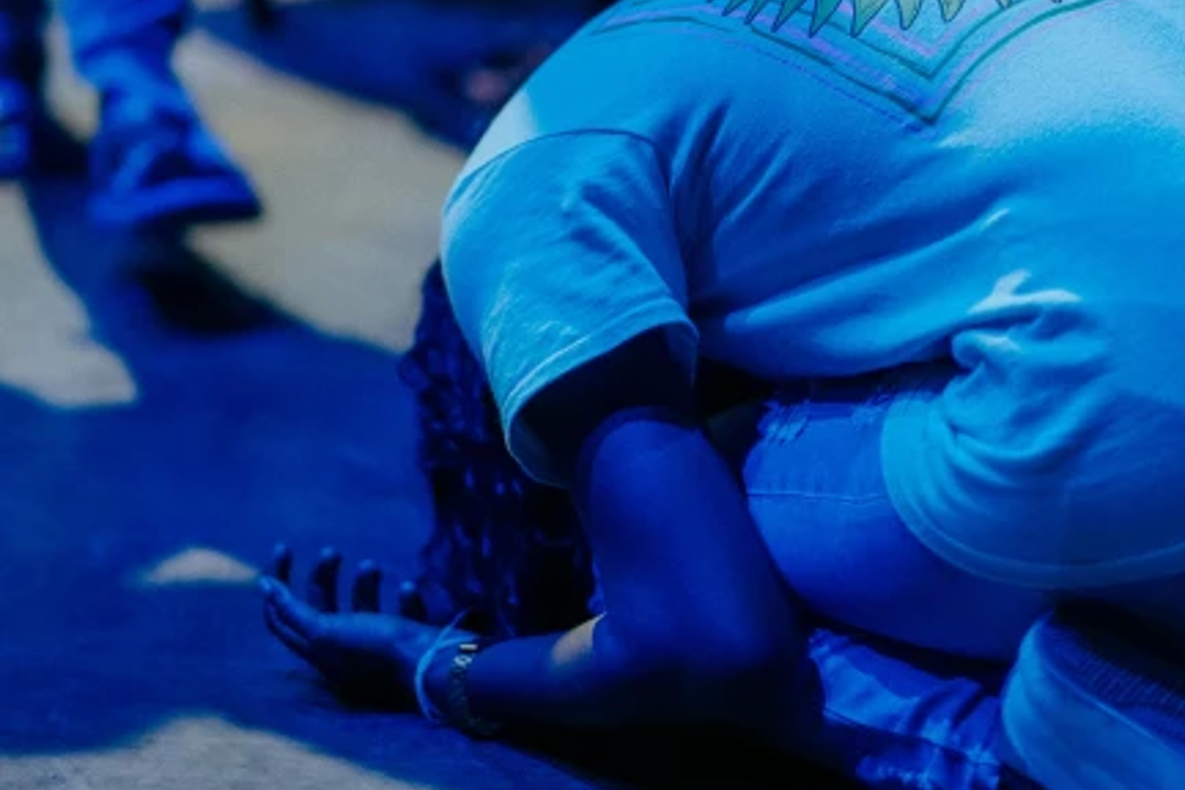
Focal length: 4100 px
For this photo, is the sneaker at <163, 174> or the shirt sleeve at <563, 267> closer to the camera? Answer in JSON.
Answer:
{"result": "shirt sleeve"}
Check whether the width of the shirt sleeve at <563, 267> is under 0.4m. Answer in JSON.
Answer:
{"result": true}
0.3m wide hole, the sneaker at <163, 174> pass or not
Answer in JSON.
Answer:
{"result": true}
